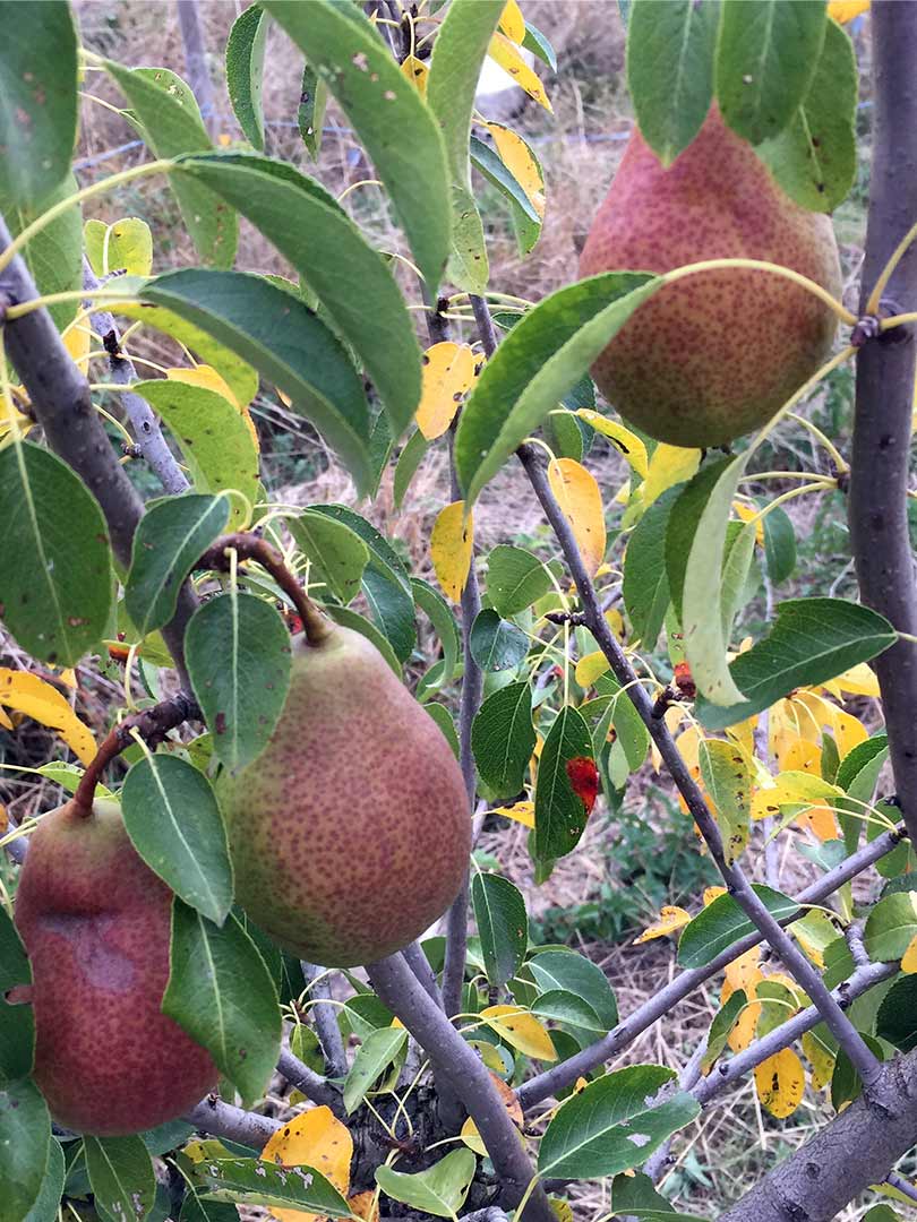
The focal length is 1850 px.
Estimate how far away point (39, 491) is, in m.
0.473
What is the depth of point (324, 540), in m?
0.567
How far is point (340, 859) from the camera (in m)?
0.505
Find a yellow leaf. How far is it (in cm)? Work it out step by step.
Position in the image: (580, 507)
Edges: (563, 458), (599, 564)
Span in pixels = √((599 - 563)² + (564 - 458)²) = 112 px
Physical span ≈ 4.1 cm
Depth = focal length × physical span / span in pixels = 1850 × 4.1 / 112 = 67.7 cm
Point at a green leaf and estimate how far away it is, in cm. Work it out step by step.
Position in the image: (326, 265)
Edges: (236, 153), (419, 397)
Span in pixels = √((419 - 236)² + (397 - 153)²) = 305 px
Physical span ≈ 7.3 cm
Depth = focal length × physical span / span in pixels = 1850 × 7.3 / 305 = 44.3 cm
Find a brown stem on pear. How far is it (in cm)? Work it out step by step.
Position in the image: (276, 571)
Edges: (220, 535), (333, 630)
Span in pixels = √((333 - 220)² + (630 - 535)²) = 148 px
Physical span ≈ 4.1 cm
Depth = focal length × physical span / span in pixels = 1850 × 4.1 / 148 = 51.2 cm
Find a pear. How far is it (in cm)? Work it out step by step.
Position in the image: (709, 313)
Edges: (712, 110), (714, 445)
Span in pixels = √((714 - 712)² + (445 - 110)²) = 335 px
Physical span ≈ 8.8 cm
Depth = focal length × physical span / span in pixels = 1850 × 8.8 / 335 = 48.6 cm
